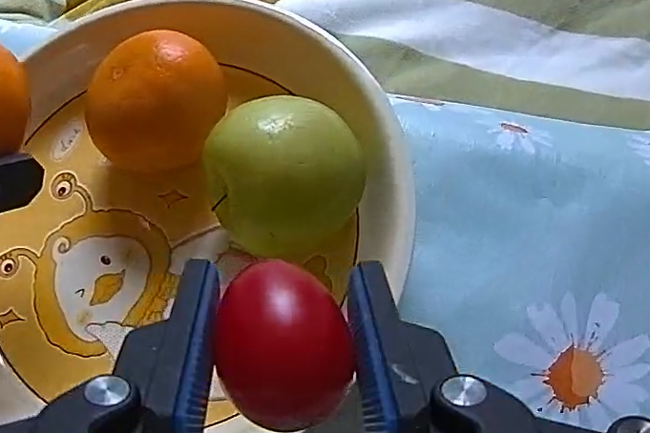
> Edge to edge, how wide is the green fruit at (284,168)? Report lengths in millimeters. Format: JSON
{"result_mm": 52}
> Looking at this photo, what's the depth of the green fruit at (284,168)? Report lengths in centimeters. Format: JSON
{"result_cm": 18.2}
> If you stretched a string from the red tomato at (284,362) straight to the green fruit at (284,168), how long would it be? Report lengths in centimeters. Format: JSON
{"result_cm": 9.1}
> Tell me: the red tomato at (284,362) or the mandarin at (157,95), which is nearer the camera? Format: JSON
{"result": "red tomato"}
